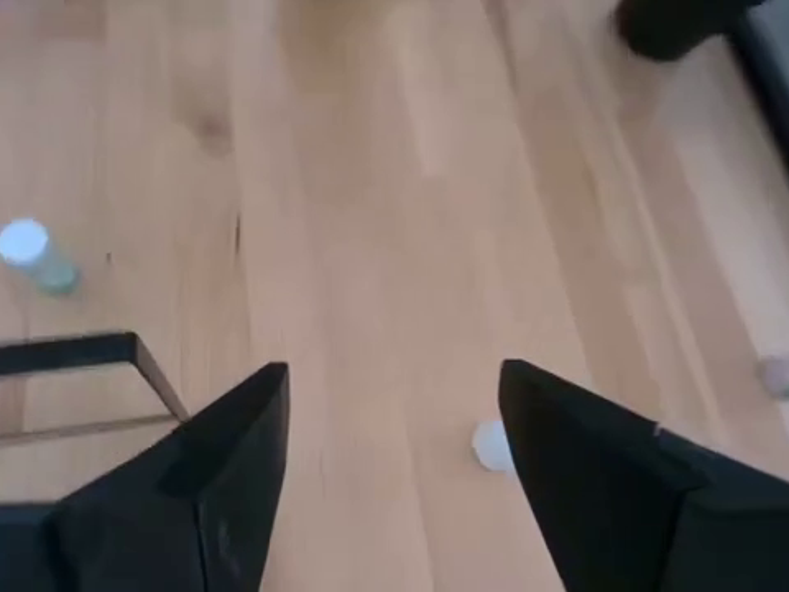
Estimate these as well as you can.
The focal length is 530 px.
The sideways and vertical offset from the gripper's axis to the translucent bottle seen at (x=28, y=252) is 0.189 m to the left and 0.026 m down.
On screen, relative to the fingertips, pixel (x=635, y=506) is lower.
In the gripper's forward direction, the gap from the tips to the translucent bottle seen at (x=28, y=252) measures 0.189 m.
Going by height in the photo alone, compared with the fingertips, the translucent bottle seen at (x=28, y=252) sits higher.
